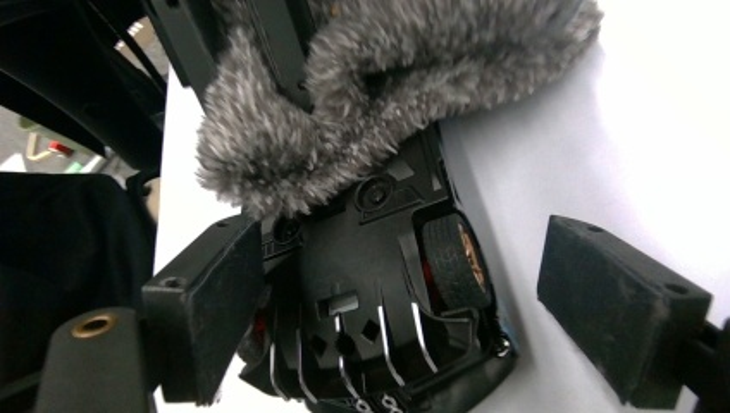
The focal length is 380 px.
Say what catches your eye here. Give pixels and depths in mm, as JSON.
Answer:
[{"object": "car", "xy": [388, 284], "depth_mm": 77}]

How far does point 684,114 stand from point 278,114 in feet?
0.415

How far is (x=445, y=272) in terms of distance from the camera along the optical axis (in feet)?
0.276

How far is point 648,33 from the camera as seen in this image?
0.134 meters

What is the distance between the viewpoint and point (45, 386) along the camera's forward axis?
47 millimetres

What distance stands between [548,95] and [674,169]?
46 millimetres

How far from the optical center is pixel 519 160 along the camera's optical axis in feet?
0.421

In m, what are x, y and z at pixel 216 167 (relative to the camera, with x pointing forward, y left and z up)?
(0.083, 0.033, 0.009)

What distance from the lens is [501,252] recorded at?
0.118 m

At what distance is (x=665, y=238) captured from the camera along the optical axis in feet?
0.349

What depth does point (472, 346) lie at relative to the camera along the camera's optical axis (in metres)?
0.082

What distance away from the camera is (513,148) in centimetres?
13.1

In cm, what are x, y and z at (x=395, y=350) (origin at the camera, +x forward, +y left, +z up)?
(7.9, -0.6, -3.0)

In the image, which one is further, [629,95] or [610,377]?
[629,95]

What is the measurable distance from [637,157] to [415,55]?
0.082m

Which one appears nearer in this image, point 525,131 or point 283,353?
point 283,353

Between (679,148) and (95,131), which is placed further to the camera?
(95,131)

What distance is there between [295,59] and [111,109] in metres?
0.385
